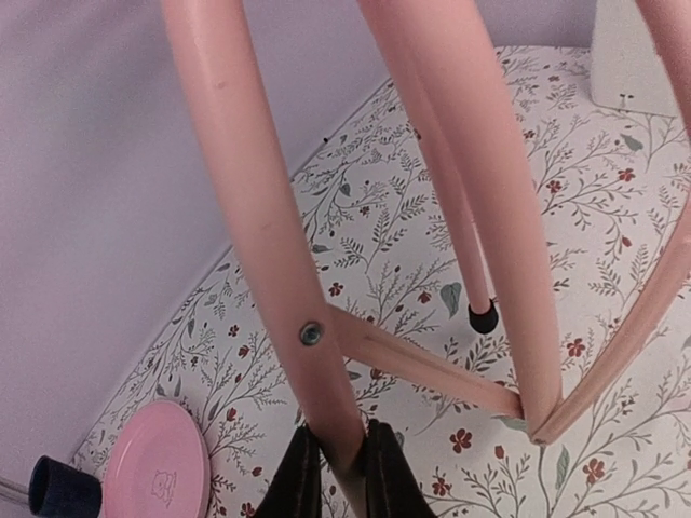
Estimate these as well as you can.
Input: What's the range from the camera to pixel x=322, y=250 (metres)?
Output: Around 0.429 m.
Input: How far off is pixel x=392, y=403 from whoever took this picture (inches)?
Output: Around 10.7 in.
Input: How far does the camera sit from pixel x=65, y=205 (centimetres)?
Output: Around 40.2 cm.
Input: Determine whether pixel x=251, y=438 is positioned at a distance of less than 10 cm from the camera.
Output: No.
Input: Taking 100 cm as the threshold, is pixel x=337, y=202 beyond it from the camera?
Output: No.
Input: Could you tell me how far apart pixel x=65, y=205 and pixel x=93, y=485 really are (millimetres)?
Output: Around 390 mm.
